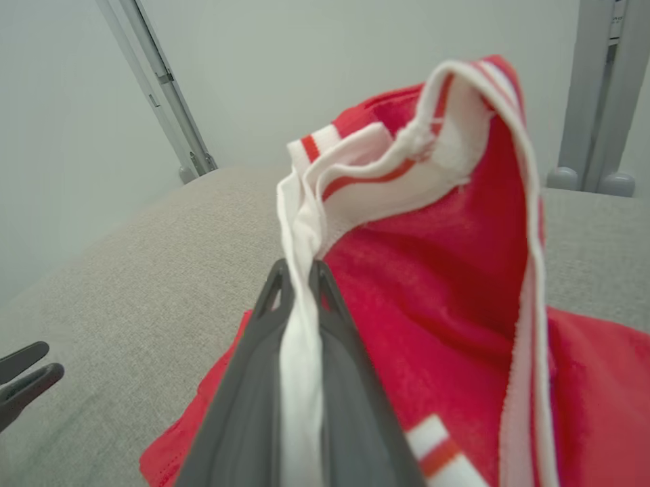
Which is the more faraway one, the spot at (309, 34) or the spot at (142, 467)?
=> The spot at (309, 34).
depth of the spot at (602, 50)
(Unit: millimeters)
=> 434 mm.
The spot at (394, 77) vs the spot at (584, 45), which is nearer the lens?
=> The spot at (584, 45).
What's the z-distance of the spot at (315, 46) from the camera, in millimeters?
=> 635 mm.
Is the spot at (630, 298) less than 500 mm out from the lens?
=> Yes.
